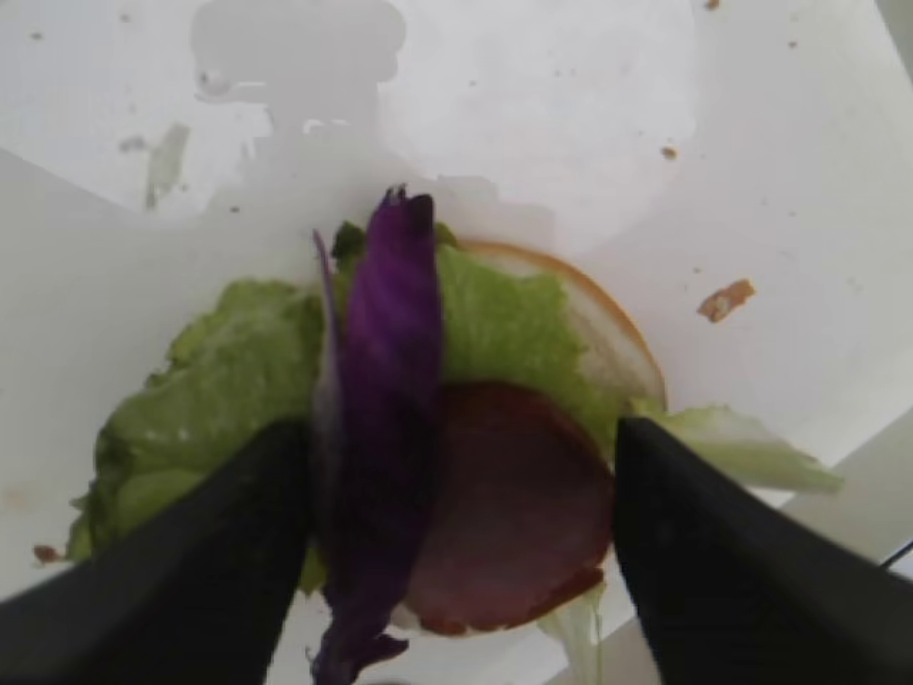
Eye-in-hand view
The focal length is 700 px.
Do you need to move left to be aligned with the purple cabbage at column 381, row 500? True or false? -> true
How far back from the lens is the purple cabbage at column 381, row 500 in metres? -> approximately 0.116 m
